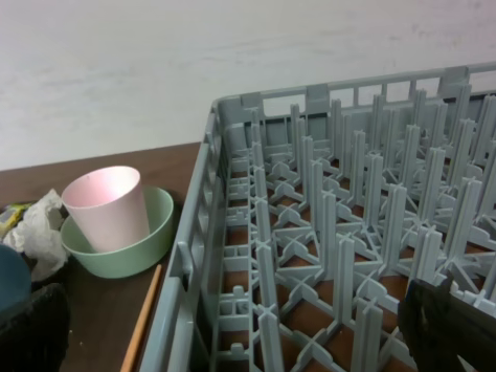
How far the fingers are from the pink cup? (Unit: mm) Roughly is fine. 236
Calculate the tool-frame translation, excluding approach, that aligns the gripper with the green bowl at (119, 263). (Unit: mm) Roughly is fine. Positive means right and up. (-103, -125)
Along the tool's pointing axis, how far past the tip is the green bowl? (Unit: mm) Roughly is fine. 186
